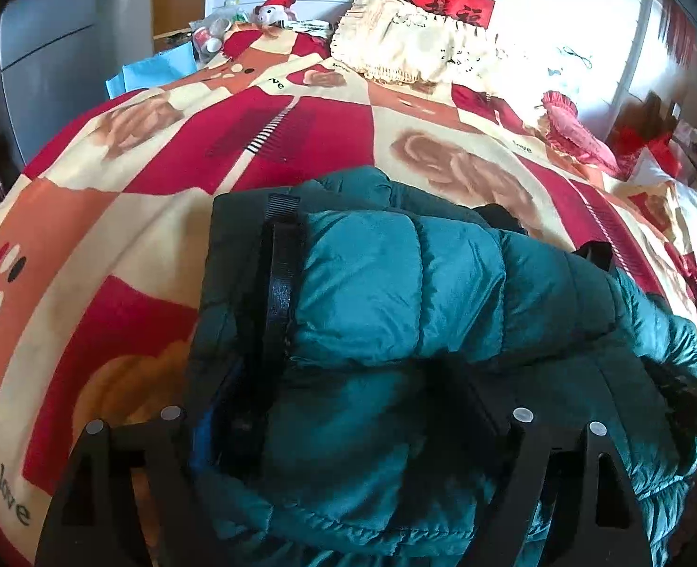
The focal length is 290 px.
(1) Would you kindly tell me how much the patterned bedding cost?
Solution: I can't tell from the photo.
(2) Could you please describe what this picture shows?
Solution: A teal quilted garment lies on a bed with red, cream and orange patterned bedding, with black gripper jaws in the foreground.
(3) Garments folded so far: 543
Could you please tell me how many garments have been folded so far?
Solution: 543 garments
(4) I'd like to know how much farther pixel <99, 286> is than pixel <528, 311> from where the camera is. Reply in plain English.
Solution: Measured from the camera, pixel <99, 286> sits behind pixel <528, 311> by 4.0cm.
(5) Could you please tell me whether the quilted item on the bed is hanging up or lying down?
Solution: It is lying down.
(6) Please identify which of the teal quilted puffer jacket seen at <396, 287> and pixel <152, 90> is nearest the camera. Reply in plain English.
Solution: Checking the teal quilted puffer jacket seen at <396, 287> against pixel <152, 90>, the one with less depth is the teal quilted puffer jacket seen at <396, 287>.
